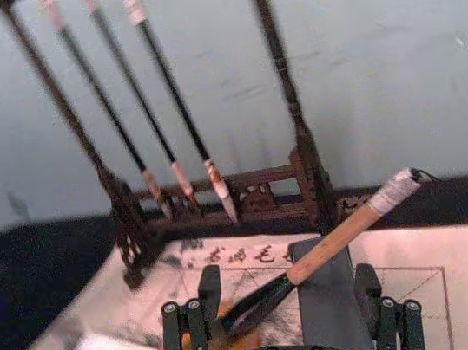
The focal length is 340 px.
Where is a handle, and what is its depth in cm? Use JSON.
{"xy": [402, 184], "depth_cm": 20.8}
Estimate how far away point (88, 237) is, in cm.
60.0
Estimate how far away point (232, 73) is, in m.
0.424
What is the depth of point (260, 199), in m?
0.363
